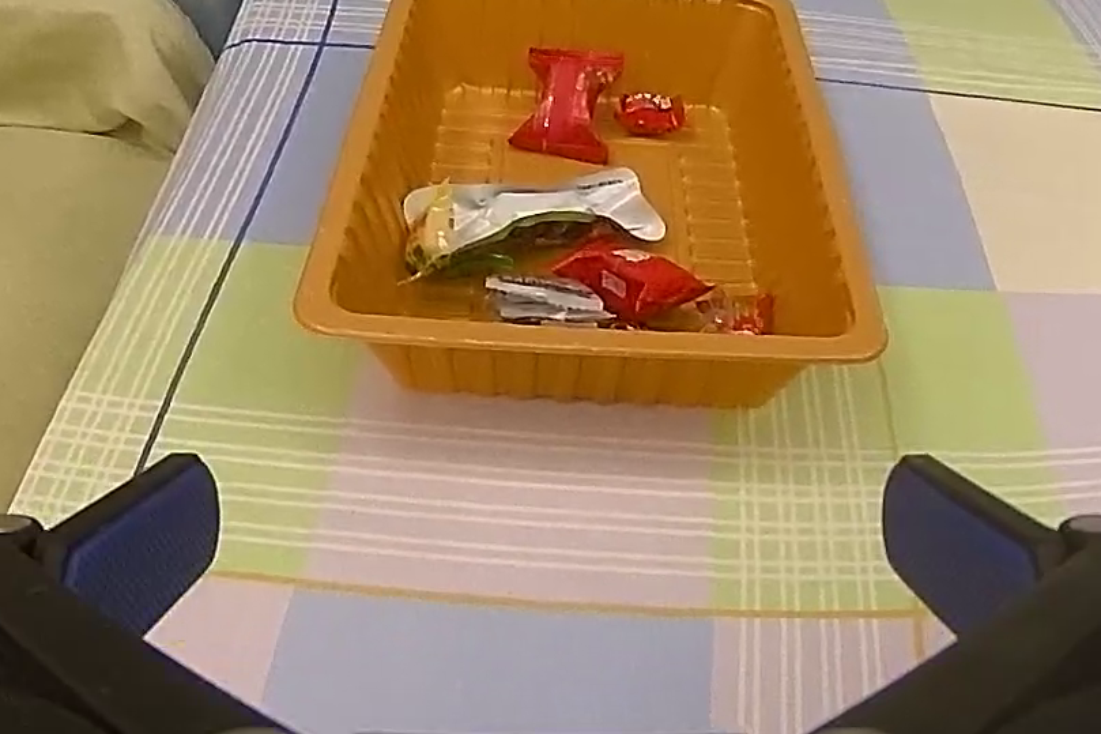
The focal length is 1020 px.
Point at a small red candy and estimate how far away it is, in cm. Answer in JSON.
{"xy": [574, 76], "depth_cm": 52.9}
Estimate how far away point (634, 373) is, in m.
0.383
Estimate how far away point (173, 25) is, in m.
1.029
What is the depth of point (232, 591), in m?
0.334
